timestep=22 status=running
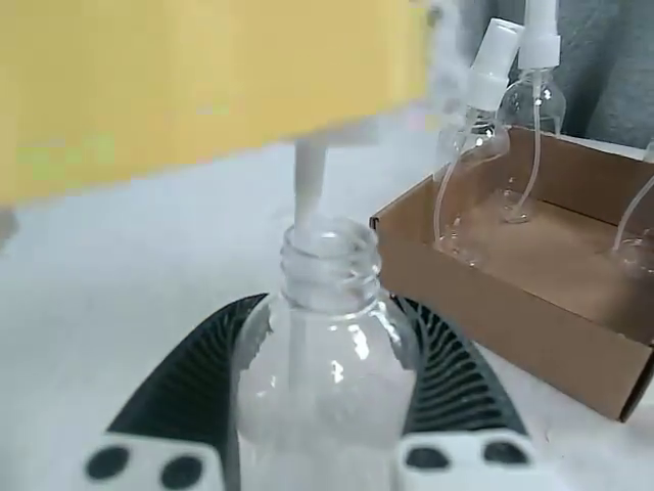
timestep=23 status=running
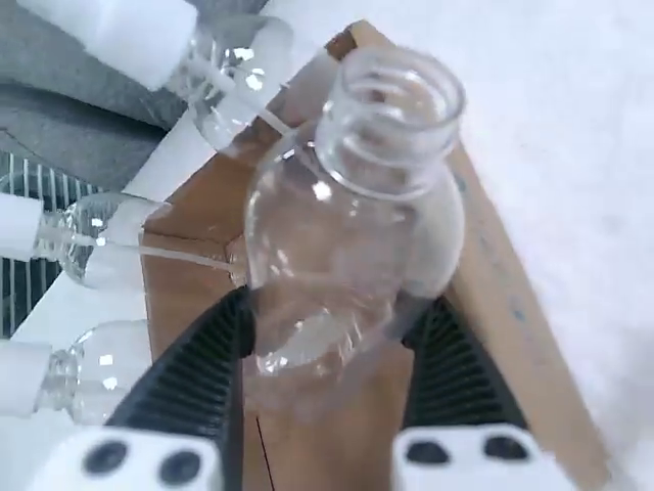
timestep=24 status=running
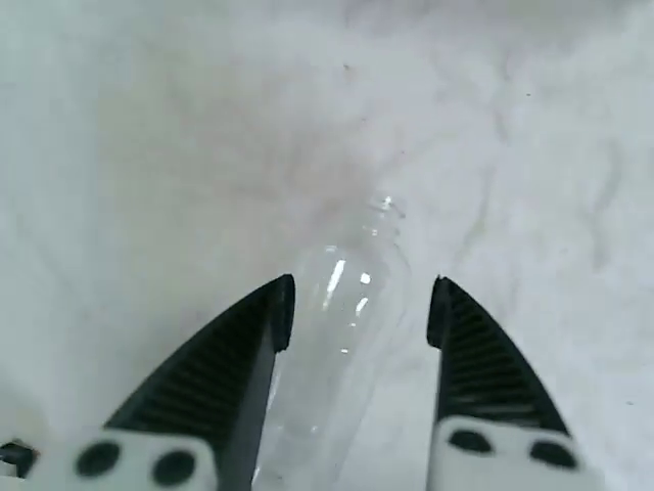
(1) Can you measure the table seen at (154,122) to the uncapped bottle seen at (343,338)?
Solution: They're about 0.11 m apart.
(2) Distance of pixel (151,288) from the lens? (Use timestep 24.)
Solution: It's 0.19 m away.
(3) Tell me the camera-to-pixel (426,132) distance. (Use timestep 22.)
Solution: About 0.55 m from the camera.
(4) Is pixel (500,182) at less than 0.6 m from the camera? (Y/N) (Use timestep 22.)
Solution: Y
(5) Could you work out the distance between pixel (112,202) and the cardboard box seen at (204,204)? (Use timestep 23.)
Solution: About 0.04 m apart.
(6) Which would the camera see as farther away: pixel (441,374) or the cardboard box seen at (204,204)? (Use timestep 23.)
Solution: The cardboard box seen at (204,204) is deeper.
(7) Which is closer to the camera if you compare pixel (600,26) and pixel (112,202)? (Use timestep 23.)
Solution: It's pixel (600,26).
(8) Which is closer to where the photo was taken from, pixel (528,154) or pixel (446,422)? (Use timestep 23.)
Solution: Pixel (446,422) is closer.
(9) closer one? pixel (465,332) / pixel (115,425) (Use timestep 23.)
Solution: Looks like pixel (115,425).
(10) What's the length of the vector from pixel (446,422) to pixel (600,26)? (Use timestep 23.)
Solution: Looks like 0.14 m.
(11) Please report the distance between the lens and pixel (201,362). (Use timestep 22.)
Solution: That's 0.10 m.
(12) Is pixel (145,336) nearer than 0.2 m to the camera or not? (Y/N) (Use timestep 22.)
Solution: N
